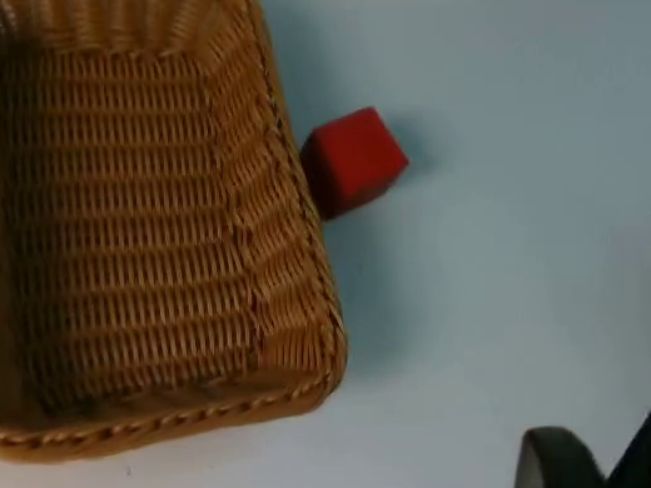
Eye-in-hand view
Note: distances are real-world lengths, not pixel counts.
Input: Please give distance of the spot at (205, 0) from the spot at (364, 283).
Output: Approximately 21.0 cm.
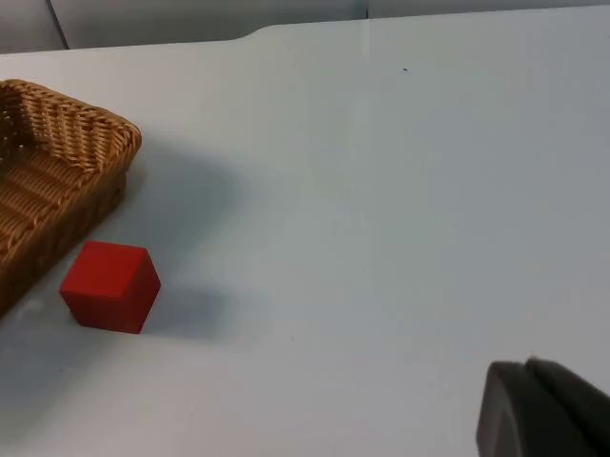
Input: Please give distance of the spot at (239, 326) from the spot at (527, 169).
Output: Approximately 30.9 cm.
